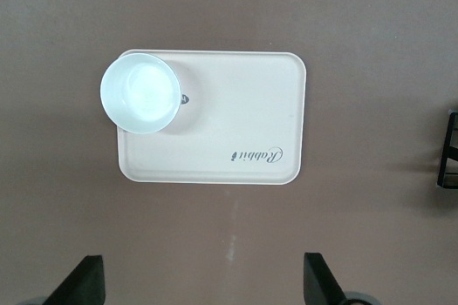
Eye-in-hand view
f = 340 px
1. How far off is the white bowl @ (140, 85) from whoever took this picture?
The white bowl @ (140, 85) sits about 54 cm away.
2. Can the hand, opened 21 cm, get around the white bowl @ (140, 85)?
yes
